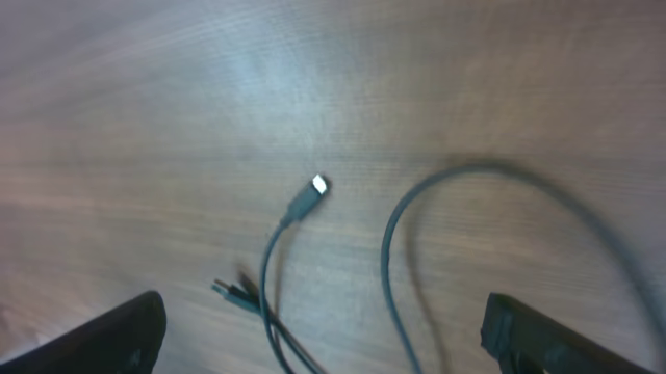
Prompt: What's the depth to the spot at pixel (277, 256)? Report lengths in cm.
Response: 24 cm, roughly.

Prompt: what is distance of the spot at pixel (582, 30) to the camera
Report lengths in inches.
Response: 5 in.

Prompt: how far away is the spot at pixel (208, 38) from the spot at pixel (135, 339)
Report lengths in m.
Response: Roughly 0.19 m in a straight line.

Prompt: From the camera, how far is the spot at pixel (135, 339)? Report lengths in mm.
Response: Approximately 79 mm.

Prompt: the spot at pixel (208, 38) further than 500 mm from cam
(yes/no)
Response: No

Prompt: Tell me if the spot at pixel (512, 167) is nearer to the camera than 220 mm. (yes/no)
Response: Yes

